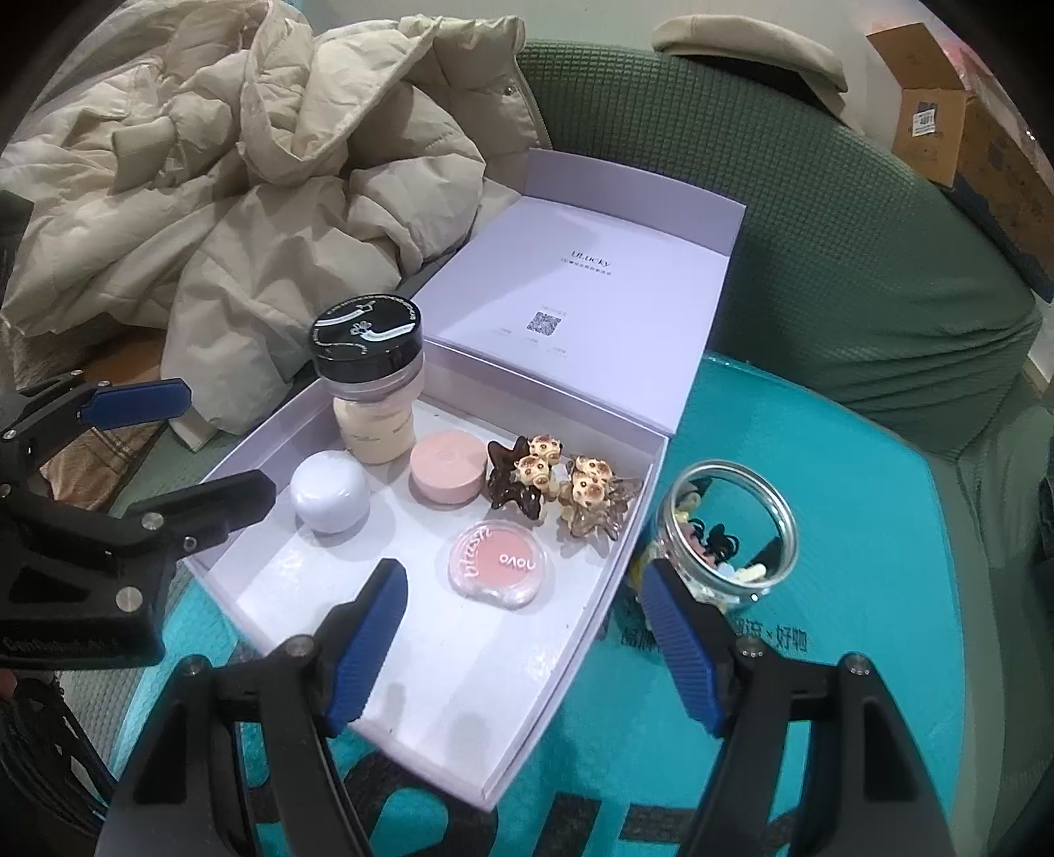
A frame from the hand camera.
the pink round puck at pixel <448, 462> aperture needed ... 4.8 centimetres
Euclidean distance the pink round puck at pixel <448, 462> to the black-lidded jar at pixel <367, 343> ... 9.0 centimetres
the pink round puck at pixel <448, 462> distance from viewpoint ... 25.0 centimetres
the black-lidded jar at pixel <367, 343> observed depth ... 19.6 centimetres
